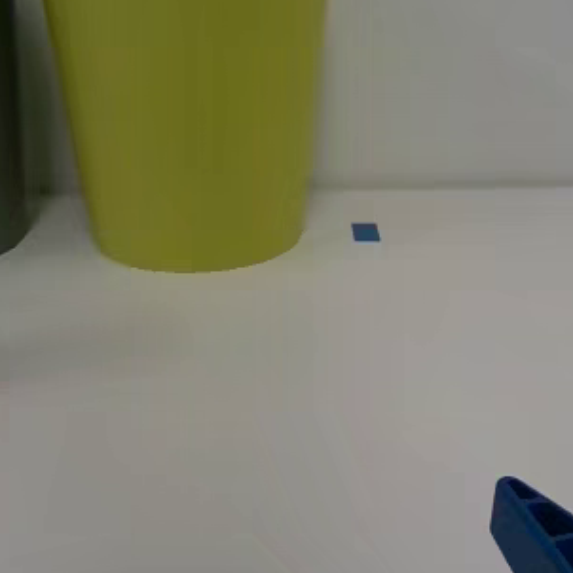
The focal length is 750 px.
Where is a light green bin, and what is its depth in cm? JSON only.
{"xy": [188, 59], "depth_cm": 43.0}
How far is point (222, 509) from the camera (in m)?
0.290
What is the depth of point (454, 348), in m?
0.398
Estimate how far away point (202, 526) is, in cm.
28.3
